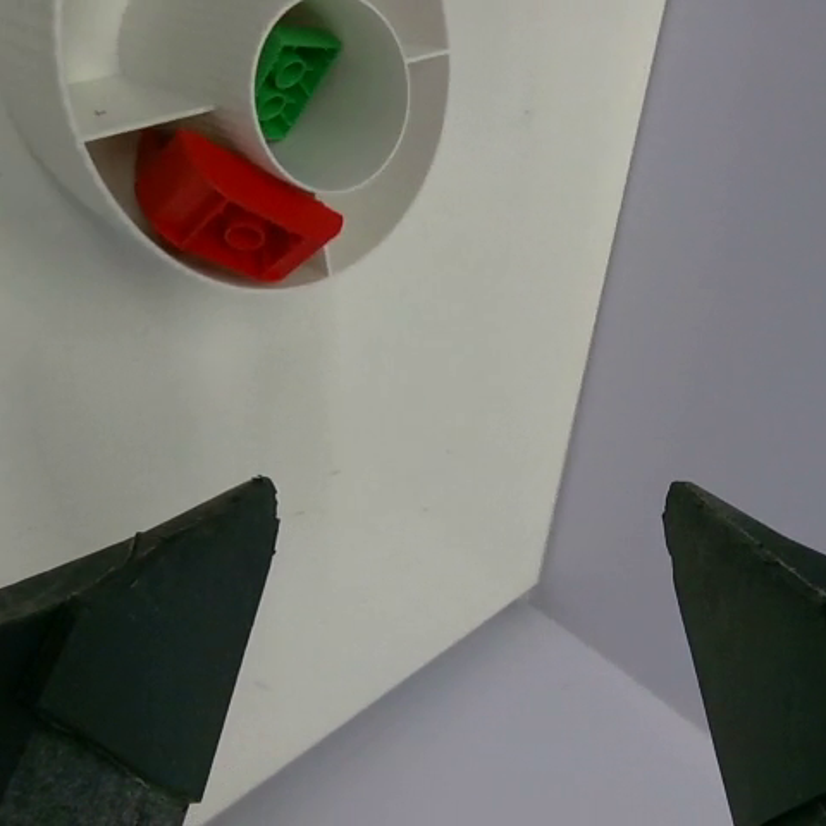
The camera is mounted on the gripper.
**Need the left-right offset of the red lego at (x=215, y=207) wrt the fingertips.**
left 83 millimetres

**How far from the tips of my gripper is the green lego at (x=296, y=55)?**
about 182 millimetres

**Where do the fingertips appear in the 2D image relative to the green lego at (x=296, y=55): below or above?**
below

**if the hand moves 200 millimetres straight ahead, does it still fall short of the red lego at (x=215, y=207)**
no

